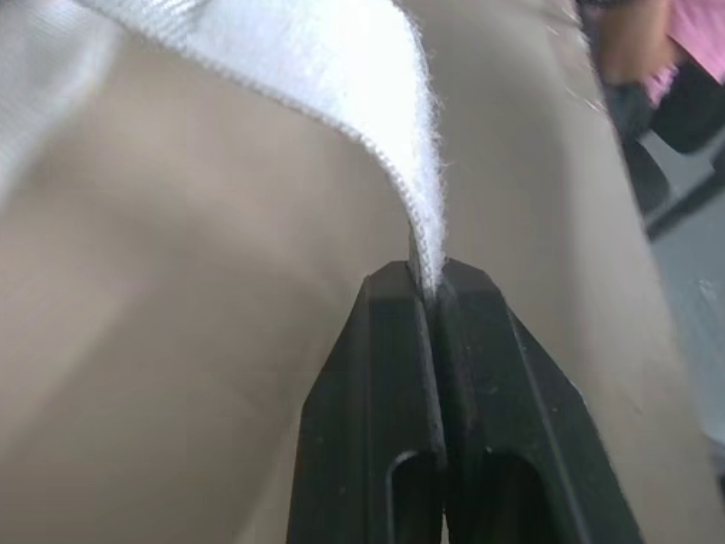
Find the real distance, not the image one, between pixel (573, 425) and pixel (51, 358).

3.5 in

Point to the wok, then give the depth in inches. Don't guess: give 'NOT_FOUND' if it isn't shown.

NOT_FOUND

Locate the strap and estimate the distance from the camera (inches). Don't guess: give 'NOT_FOUND' if it isn't shown.

(284, 30), 2.7 in

Compute the depth of pixel (452, 510) in camera coordinates.

2.5 in

